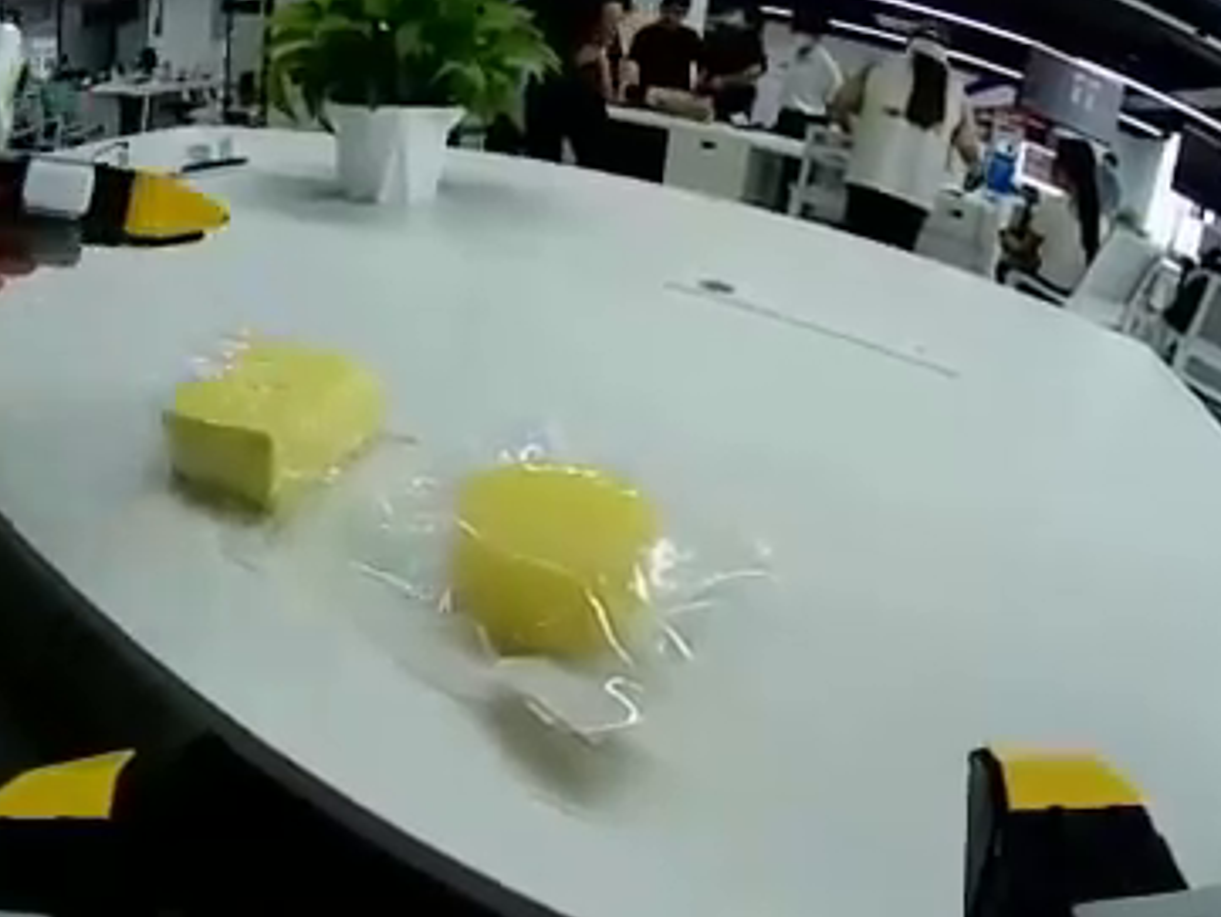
- Teleop here, how wide is the soft yellow silicone block at 559,539 so I can set the jaws? Measure in centimeters. Answer in JSON.
- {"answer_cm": 7.0}
- camera to the soft yellow silicone block at 559,539 distance pls
Measure in centimeters. Answer in JSON.
- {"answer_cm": 25.0}
